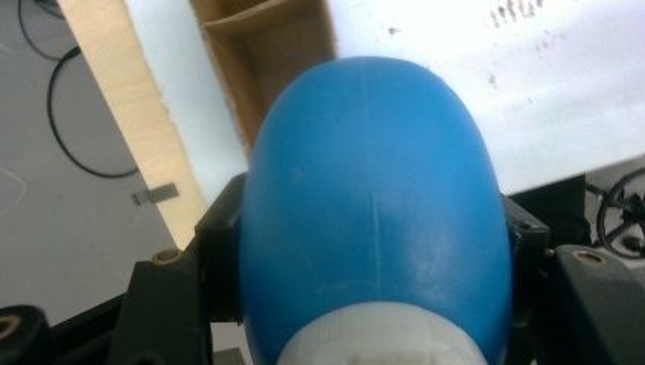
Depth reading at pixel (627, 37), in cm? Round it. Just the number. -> 41
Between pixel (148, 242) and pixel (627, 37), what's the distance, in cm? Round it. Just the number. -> 139
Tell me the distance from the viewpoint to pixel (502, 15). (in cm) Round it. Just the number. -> 40
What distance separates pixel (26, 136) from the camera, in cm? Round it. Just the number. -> 113
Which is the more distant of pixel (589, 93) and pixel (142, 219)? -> pixel (142, 219)
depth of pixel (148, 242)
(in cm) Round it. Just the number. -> 125
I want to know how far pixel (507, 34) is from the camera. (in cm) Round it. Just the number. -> 40
